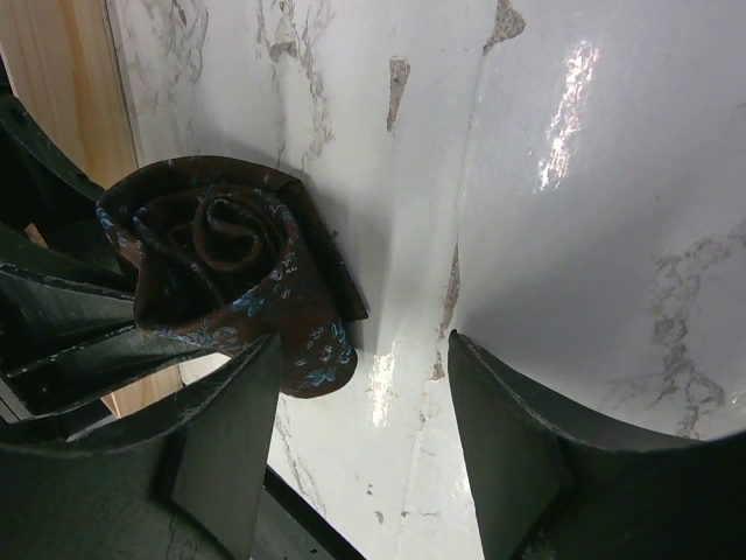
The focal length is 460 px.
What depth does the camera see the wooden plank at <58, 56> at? approx. 222 millimeters
